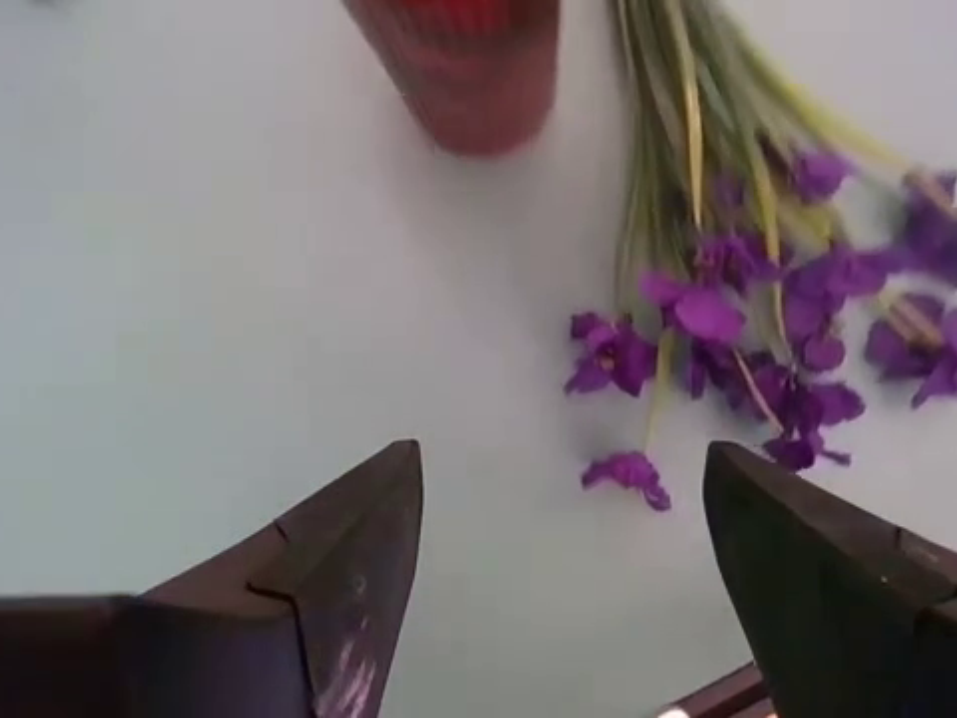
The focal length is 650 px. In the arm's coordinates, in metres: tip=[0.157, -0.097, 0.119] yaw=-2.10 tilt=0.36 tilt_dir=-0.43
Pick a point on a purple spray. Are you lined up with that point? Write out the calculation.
Purple spray: pixel (708, 314)
Spot straight below the gripper: (550, 415)
Error right in the picture ≈ 0.046 m
Error up in the picture ≈ 0.033 m
Picture right, in the arm's axes = (cos(yaw), sin(yaw)) = (cos(-2.10), sin(-2.10)) = (-0.505, -0.863)
Picture up, in the arm's axes = (-sin(yaw), cos(yaw)) = (0.863, -0.505)
Move = error right * picture right + error up * picture up = 0.046 * (-0.505, -0.863) + 0.033 * (0.863, -0.505) = (0.005, -0.056) m
New position = tip + move = (0.157, -0.097) + (0.005, -0.056) = (0.162, -0.153) m
Distance to move = sqrt(0.005^2 + (-0.056)^2) = 0.056 m
Lined up (within 0.02 m)? 0.056 >= 0.02, so no
